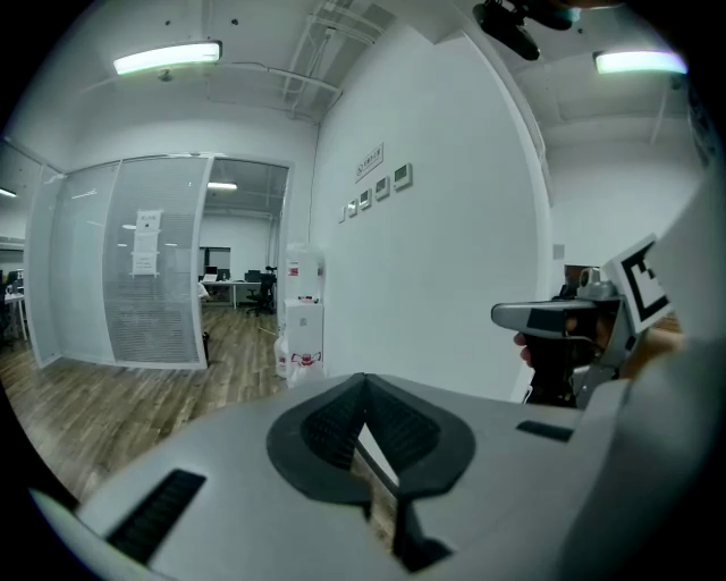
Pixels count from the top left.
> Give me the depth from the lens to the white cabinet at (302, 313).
124.1 centimeters
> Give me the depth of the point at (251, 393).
126.7 centimeters
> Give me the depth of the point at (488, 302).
35.6 centimeters
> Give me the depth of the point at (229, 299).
422.6 centimeters
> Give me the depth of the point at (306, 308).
125.6 centimeters
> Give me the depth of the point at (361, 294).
86.1 centimeters
